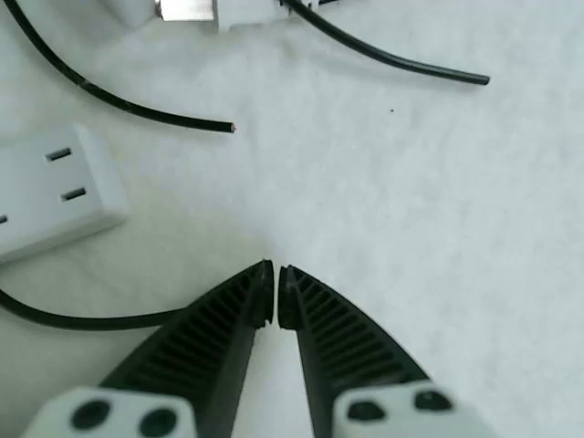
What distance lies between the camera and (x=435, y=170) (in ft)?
0.458

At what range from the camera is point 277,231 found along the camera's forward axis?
0.442 feet

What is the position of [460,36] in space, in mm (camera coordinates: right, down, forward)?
(55, -63, 142)

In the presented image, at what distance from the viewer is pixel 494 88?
0.142 m

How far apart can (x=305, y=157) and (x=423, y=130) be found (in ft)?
0.136

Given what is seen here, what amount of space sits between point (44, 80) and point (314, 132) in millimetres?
88

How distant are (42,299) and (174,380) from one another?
71mm

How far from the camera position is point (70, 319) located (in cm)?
12.7

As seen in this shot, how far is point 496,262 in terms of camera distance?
139mm

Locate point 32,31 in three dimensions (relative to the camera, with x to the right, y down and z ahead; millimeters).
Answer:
(-86, -60, 131)

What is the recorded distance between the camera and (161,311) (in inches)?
5.12

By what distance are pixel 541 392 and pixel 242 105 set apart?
0.137m

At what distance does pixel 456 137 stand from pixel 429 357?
7.4 centimetres

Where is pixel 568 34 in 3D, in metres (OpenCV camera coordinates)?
(0.095, -0.066, 0.146)

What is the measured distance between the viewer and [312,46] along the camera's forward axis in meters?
0.139

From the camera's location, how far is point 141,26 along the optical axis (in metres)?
0.136

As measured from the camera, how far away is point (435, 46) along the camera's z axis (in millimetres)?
141

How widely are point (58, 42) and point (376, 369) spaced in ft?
0.450
